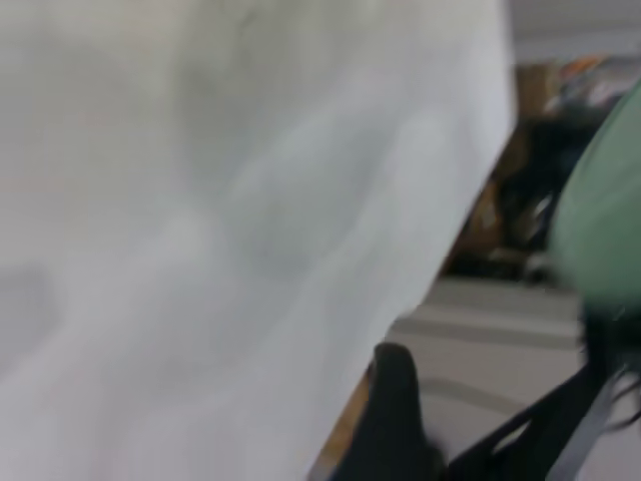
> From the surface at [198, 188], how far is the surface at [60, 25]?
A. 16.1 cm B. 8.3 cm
B.
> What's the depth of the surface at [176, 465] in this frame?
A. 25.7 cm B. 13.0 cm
A.
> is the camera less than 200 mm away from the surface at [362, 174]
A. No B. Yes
A.
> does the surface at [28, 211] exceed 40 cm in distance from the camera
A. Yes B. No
B.
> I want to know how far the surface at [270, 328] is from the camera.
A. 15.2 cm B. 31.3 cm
B.
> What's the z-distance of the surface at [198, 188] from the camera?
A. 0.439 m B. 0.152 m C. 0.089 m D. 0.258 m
D.
